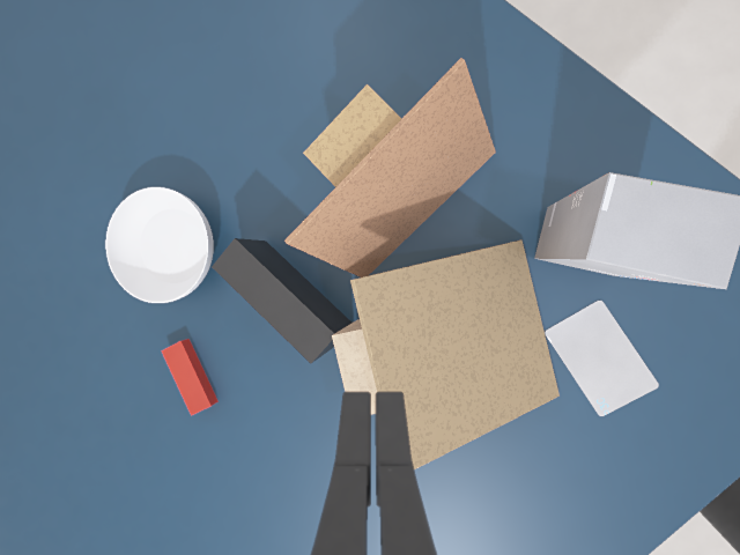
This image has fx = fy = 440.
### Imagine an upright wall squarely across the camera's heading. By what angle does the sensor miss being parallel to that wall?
78°.

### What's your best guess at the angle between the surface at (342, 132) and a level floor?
0°.

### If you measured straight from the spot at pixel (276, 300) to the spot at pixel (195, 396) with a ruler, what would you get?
15.5 cm.

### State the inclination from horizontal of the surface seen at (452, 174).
71°.

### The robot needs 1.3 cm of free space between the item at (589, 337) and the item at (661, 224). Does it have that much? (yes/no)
Yes.

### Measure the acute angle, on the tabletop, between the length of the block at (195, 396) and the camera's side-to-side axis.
63°.

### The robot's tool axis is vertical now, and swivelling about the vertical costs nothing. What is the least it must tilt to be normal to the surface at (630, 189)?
0°.

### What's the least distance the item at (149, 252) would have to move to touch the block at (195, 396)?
4.2 cm.

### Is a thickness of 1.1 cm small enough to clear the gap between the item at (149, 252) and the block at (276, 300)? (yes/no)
Yes.

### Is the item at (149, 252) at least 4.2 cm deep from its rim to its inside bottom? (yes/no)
No.

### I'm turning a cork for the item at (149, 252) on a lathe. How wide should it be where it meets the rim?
10.7 cm.

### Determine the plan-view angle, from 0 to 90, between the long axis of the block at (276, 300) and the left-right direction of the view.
42°.

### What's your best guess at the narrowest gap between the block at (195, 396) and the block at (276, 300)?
9.8 cm.

